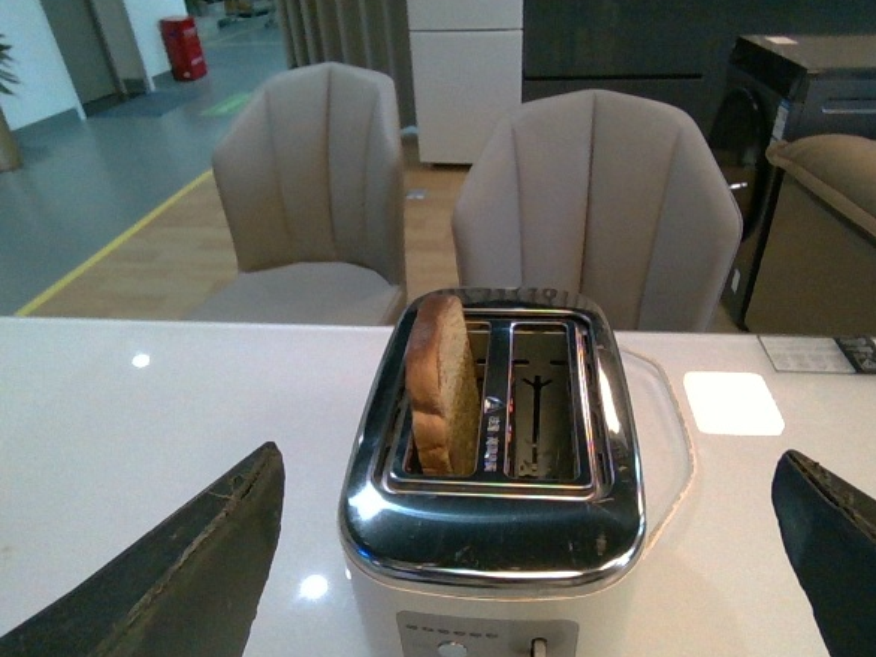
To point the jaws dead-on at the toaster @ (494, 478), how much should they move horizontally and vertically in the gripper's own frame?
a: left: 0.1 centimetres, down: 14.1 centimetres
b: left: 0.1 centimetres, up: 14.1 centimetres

a

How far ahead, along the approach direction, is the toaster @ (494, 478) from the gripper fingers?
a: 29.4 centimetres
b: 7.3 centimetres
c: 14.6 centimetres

c

